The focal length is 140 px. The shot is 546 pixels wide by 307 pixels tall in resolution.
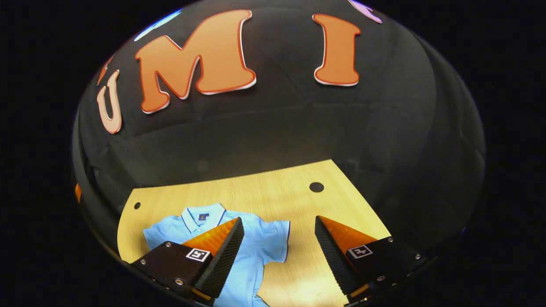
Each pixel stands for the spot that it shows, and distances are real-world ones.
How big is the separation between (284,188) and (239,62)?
0.459 m

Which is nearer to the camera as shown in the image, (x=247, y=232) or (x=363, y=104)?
(x=247, y=232)

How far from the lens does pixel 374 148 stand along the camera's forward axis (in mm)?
523

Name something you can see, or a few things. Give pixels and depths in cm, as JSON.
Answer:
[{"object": "smooth wood-grain table", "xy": [274, 190], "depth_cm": 46.8}]

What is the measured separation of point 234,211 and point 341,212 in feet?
1.066

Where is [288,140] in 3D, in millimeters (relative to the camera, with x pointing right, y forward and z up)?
(56, 485, 50)

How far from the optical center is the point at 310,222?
0.327 metres

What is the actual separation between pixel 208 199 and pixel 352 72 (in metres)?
0.701

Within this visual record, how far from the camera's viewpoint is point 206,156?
1.587 ft

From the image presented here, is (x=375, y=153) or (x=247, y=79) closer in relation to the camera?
(x=247, y=79)

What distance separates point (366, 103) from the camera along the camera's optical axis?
410 mm

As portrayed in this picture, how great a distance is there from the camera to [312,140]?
493 mm

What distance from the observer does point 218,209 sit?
0.398 m

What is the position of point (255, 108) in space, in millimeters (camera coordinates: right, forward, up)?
(-53, 395, 152)

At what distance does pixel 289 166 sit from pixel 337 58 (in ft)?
1.578

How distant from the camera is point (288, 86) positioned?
0.354 m

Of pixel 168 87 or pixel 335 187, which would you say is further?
pixel 335 187

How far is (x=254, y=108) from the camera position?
1.300 ft
